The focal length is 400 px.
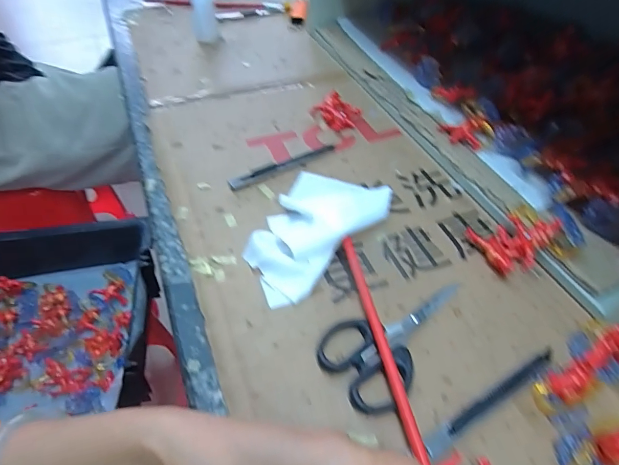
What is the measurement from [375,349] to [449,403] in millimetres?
58

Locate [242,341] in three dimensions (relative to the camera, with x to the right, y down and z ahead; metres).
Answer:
(-0.048, 0.078, 0.283)

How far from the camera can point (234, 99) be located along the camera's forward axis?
499mm

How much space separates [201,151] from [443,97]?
0.934ft

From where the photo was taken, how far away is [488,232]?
36.2cm

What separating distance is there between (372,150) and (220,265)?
22.0 centimetres

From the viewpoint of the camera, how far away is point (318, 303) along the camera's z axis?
11.88 inches

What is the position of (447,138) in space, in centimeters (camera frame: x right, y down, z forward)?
(14.9, -10.1, 42.5)

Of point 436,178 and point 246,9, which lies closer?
point 436,178

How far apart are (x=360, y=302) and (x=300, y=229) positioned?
79 mm

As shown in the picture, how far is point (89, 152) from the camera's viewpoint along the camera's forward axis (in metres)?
0.726

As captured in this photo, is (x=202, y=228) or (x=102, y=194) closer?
(x=202, y=228)

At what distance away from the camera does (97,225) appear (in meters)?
0.566

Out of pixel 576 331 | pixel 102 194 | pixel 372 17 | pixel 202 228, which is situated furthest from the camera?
pixel 102 194

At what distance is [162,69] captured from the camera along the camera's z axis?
0.558 m

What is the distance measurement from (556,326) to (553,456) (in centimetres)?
9.5

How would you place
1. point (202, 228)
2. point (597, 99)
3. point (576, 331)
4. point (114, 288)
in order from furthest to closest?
point (114, 288), point (597, 99), point (202, 228), point (576, 331)

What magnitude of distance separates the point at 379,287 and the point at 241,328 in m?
0.113

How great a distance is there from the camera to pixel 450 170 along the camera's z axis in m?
0.410

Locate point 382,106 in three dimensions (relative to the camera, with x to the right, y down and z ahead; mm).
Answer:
(90, -154, 483)

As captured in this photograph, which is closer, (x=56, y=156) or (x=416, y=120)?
(x=416, y=120)

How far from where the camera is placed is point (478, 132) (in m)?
0.411

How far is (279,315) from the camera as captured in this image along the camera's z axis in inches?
11.58
